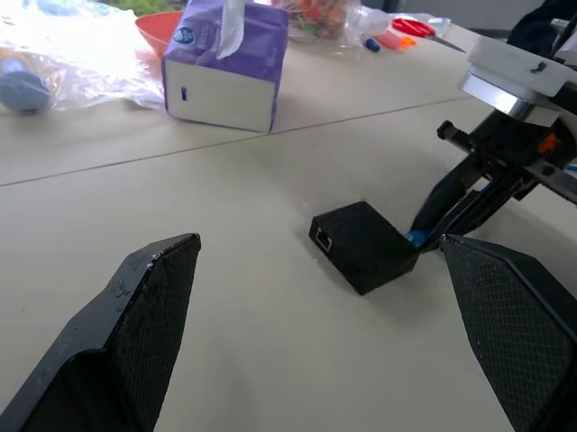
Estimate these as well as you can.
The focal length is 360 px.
Q: In this image, which is closer: the spot at 365,306 or the spot at 137,94?
A: The nearer to the camera, of the spot at 365,306 and the spot at 137,94, is the spot at 365,306.
Q: Which is nearer in depth, the spot at 101,301 or the spot at 174,131?
A: In this photo, of the spot at 101,301 and the spot at 174,131, the one closer to the camera is the spot at 101,301.
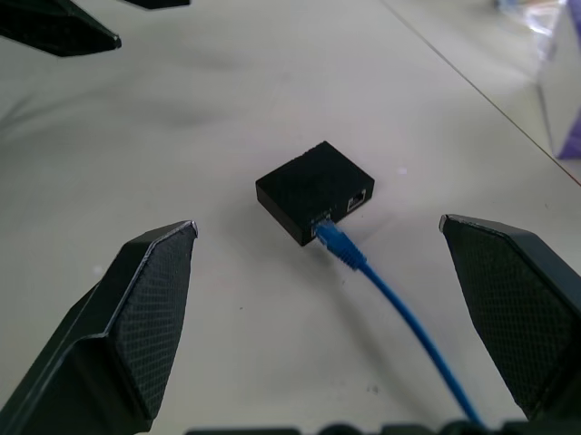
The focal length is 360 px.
Q: In this image, which is closer: the spot at 336,276 or the spot at 482,273?
A: The nearer to the camera, of the spot at 336,276 and the spot at 482,273, is the spot at 482,273.
Q: Which is nearer in depth, the spot at 576,290 or the spot at 323,262?
A: In this photo, of the spot at 576,290 and the spot at 323,262, the one closer to the camera is the spot at 576,290.
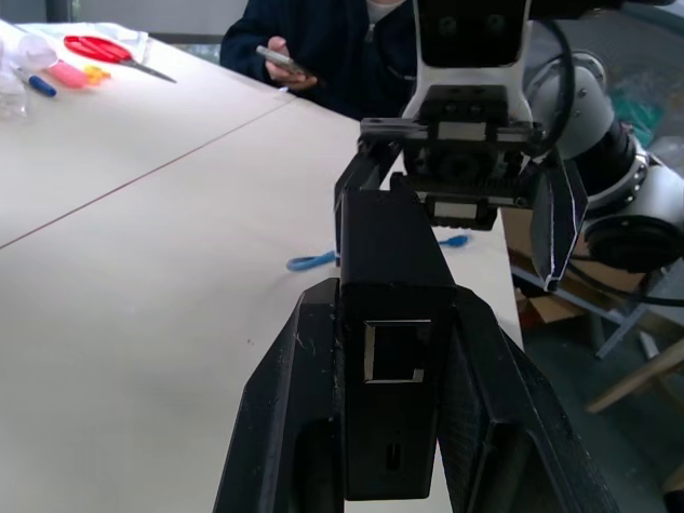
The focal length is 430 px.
Q: In this image, which is closer: the spot at 229,334 or the spot at 432,17?
A: The nearer to the camera, of the spot at 229,334 and the spot at 432,17, is the spot at 432,17.
Q: Which is nearer in depth, the spot at 147,183 or the spot at 460,88?
A: In this photo, of the spot at 147,183 and the spot at 460,88, the one closer to the camera is the spot at 460,88.
